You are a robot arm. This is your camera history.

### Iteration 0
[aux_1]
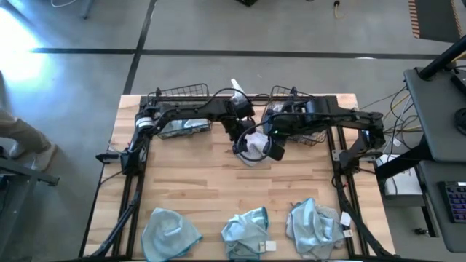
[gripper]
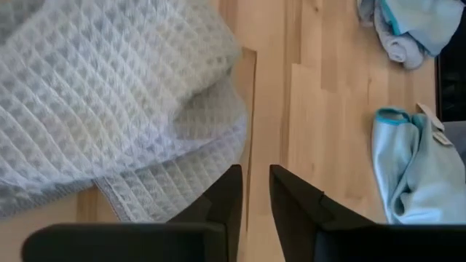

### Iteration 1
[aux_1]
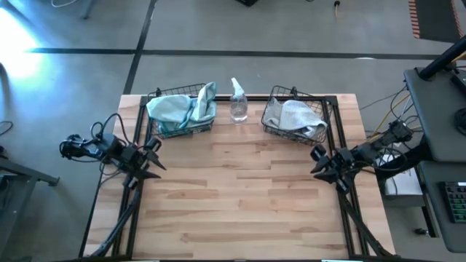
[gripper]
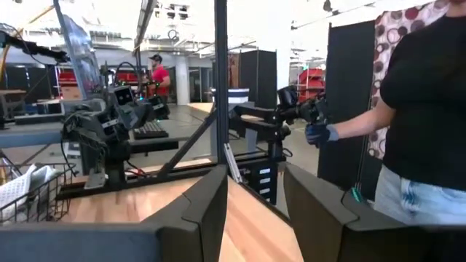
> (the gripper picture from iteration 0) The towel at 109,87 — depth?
about 119mm
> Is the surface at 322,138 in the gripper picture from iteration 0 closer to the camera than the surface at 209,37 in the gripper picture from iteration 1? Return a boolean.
true
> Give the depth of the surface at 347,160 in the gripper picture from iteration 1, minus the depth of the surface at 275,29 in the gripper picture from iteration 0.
2207mm
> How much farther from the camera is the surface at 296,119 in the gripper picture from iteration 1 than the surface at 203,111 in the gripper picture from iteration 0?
742mm
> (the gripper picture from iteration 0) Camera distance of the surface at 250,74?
about 222mm
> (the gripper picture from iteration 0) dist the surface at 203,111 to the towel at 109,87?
about 50mm
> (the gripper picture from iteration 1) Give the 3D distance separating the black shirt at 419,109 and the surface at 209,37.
about 5369mm
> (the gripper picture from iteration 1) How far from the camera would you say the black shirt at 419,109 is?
about 619mm
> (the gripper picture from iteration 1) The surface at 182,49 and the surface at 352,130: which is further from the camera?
the surface at 182,49
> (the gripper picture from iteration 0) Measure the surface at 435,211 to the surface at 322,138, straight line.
about 156mm
